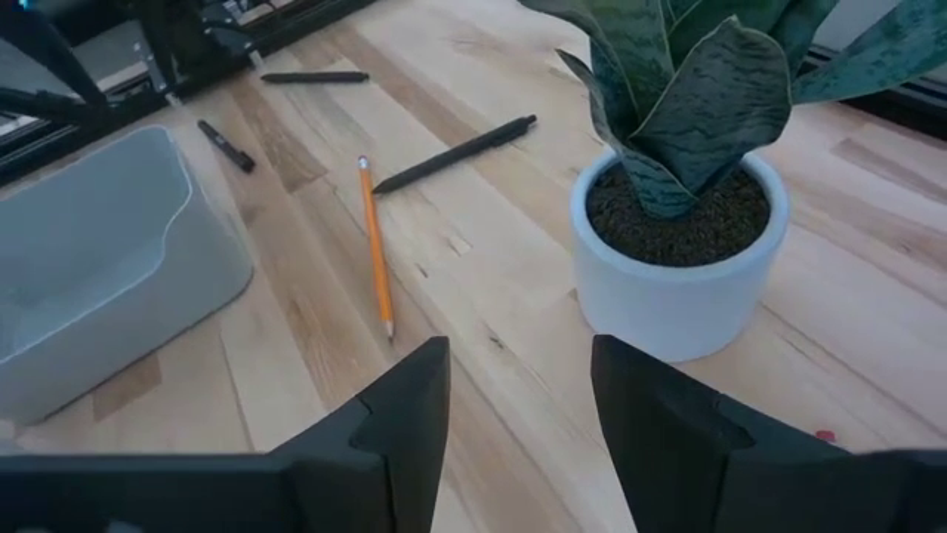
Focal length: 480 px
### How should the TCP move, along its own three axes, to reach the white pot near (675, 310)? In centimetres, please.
7.8 centimetres right, 3.7 centimetres down and 9.9 centimetres forward

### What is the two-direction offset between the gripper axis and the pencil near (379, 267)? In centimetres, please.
7.9 centimetres left and 6.0 centimetres down

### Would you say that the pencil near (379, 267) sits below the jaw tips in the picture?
no

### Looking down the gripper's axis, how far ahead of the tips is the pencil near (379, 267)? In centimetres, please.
21.6 centimetres

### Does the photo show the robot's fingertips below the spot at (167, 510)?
no

